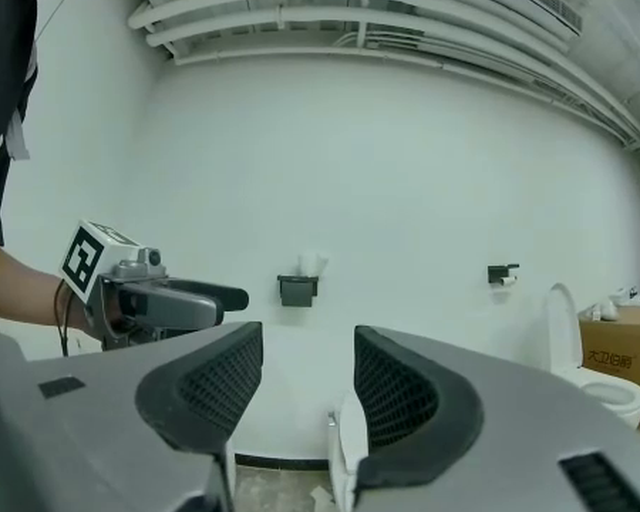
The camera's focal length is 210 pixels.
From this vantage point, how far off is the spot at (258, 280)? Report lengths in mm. Roughly 1026 mm.
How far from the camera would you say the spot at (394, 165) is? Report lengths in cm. Maybe 109.9 cm.
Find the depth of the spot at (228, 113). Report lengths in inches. Depth: 42.4 in.
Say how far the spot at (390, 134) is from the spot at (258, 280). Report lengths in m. My estimate is 1.109 m.
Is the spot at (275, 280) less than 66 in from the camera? yes
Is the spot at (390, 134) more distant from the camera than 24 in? yes
